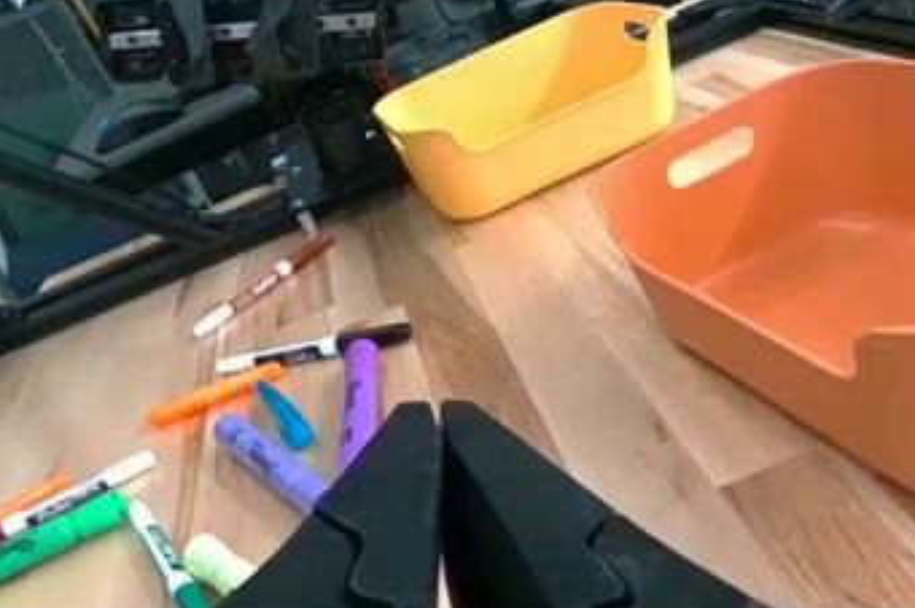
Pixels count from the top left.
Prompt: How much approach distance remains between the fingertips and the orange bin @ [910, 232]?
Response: 0.275 meters

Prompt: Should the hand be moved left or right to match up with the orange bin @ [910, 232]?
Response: right

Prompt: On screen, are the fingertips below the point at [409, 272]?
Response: yes

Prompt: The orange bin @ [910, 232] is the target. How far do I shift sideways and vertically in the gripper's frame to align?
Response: right: 0.233 meters; down: 0.058 meters

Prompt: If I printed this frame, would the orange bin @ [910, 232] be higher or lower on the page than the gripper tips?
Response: higher

